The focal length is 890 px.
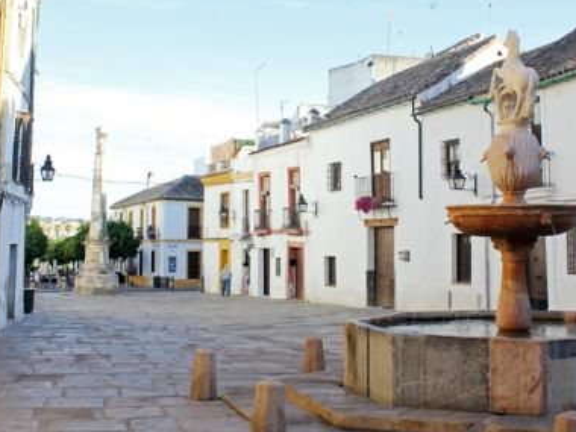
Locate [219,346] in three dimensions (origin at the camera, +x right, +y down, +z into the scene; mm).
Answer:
(-1138, 2175, 15032)

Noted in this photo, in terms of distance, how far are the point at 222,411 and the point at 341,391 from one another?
113 cm

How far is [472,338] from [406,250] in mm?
17887

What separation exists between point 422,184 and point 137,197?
40762mm

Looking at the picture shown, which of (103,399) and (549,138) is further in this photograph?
(549,138)

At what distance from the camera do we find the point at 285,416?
748cm

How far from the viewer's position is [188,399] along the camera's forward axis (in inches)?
359

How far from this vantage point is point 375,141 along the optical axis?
27.1m

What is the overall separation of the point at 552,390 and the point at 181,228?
49182mm

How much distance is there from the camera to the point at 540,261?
19864 millimetres

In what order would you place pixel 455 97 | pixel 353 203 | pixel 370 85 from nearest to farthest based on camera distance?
pixel 455 97 → pixel 353 203 → pixel 370 85

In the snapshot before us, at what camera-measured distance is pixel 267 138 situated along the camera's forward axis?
3899cm

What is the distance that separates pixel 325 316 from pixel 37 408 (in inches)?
605

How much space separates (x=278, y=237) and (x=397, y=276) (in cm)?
978

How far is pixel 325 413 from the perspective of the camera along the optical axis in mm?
7658

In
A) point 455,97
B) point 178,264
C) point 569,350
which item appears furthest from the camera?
point 178,264

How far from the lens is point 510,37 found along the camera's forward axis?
28.2ft

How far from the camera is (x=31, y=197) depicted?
23945 millimetres

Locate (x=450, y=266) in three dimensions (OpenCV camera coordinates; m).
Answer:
(4.25, 1.31, 22.92)

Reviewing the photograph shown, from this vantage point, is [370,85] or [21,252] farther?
[370,85]

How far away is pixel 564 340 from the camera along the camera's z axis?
704cm

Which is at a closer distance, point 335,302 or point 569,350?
point 569,350

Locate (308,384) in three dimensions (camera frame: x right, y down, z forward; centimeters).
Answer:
(21, 170, 901)
